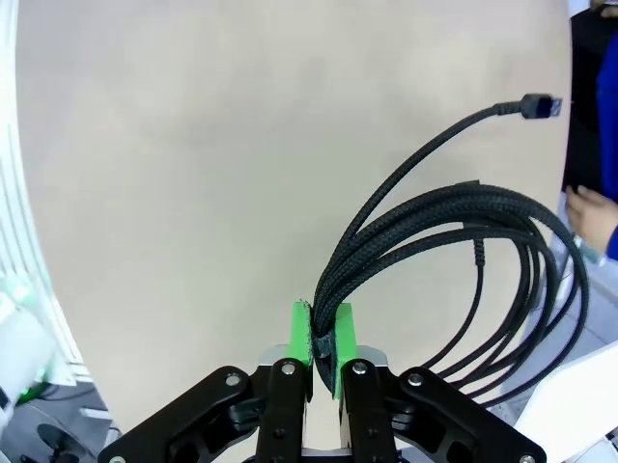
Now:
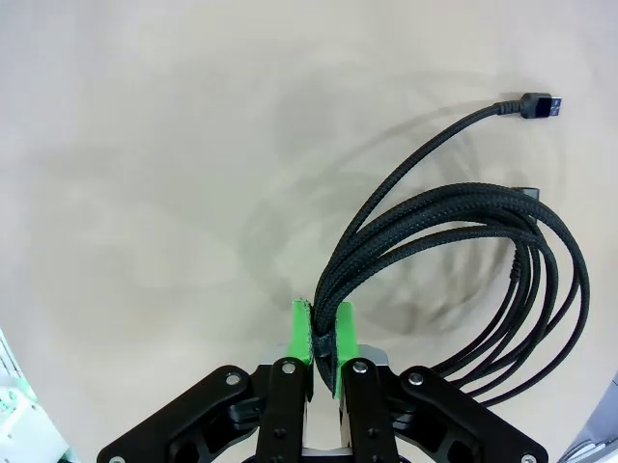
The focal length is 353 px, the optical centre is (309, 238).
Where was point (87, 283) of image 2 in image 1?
[111, 70]
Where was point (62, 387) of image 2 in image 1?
[63, 188]
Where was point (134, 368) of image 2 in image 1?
[132, 142]
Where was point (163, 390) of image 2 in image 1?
[152, 161]
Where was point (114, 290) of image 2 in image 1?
[130, 71]
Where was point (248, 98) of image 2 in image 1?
out of view
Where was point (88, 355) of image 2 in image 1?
[95, 139]
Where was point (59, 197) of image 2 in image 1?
[104, 14]
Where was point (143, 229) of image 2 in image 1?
[160, 24]
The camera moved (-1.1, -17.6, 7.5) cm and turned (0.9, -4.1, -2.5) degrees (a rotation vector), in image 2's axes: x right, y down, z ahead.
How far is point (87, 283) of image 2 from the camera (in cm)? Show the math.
Same point in image 1: (111, 70)
Lens distortion: too large to triangulate
Depth: about 18.6 cm
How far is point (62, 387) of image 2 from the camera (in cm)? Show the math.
Same point in image 1: (63, 188)
Lens distortion: too large to triangulate
Depth: about 22.0 cm
